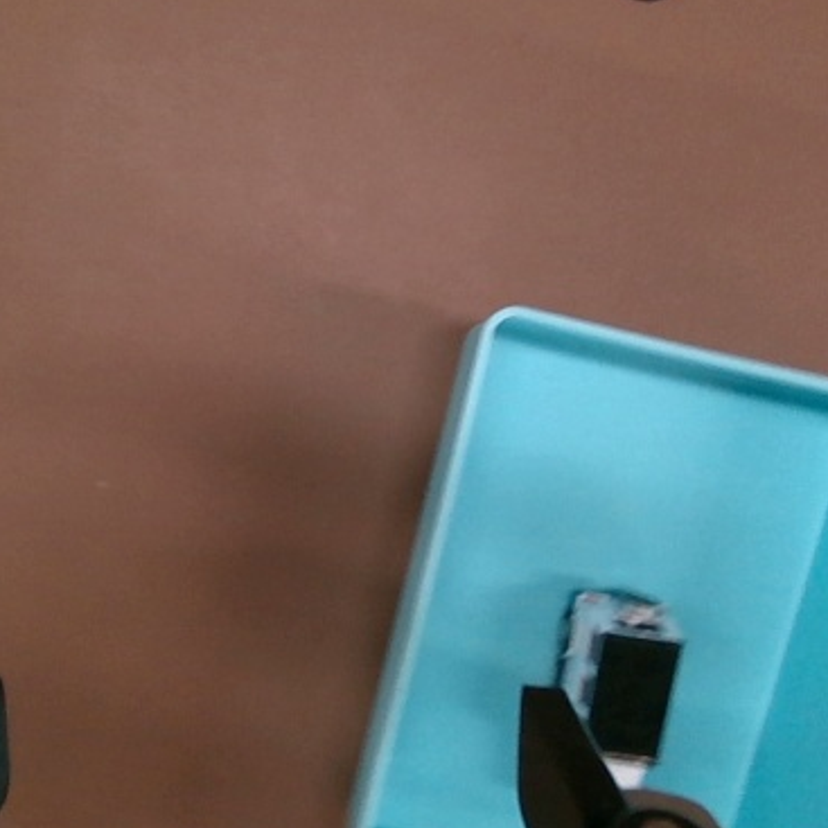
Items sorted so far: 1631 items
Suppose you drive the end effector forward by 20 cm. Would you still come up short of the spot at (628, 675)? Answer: yes
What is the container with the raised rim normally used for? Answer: Holding or carrying things
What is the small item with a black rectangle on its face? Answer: A small circuit board with a screen
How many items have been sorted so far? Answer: So far, 1631 items have been sorted.
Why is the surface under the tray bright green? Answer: The surface isn't green, it's brown.
